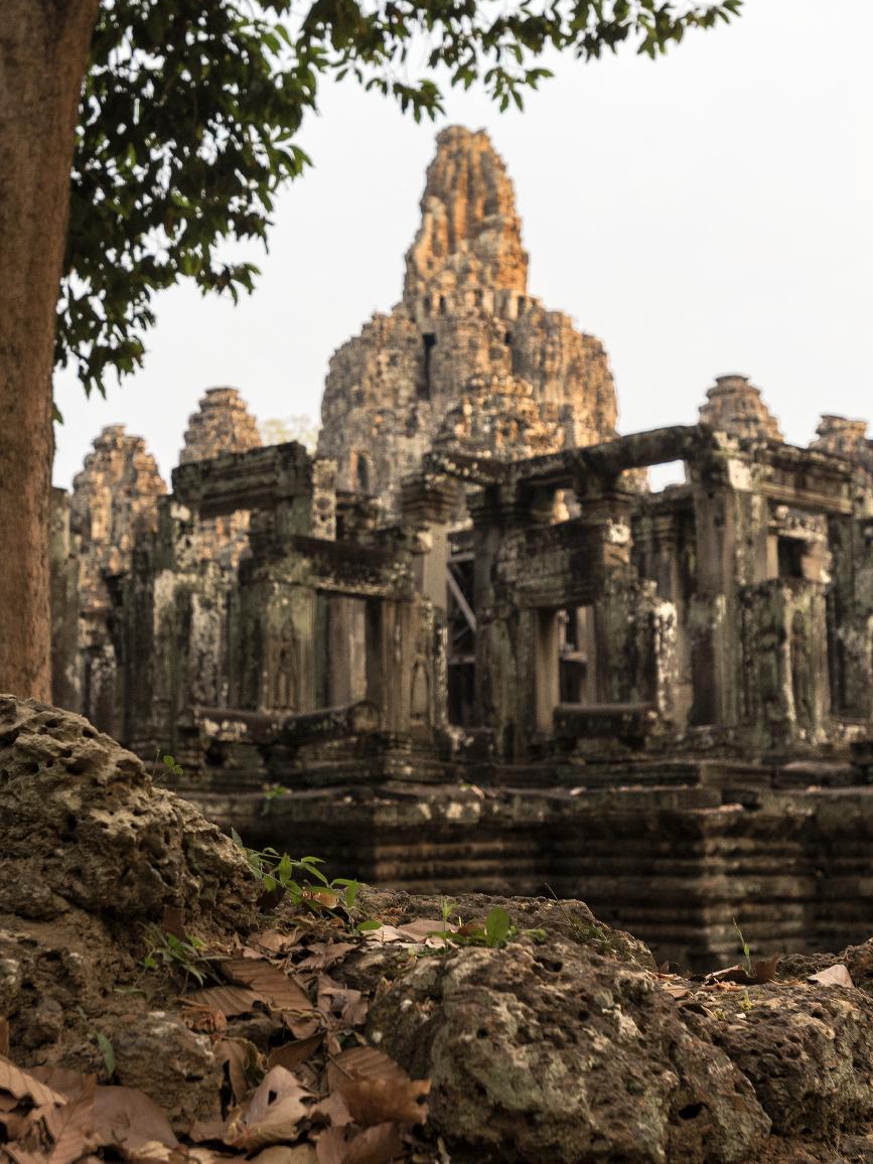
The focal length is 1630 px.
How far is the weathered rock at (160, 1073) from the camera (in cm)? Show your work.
Edge pixels: (115, 1032), (221, 1111)
Physical size ≈ 19.5 cm
Apparent size = √((221 - 115)² + (1111 - 1032)²) = 132 px
Distance from the camera = focal length · physical size / apparent size = 1630 · 19.5 / 132 = 240.8 cm
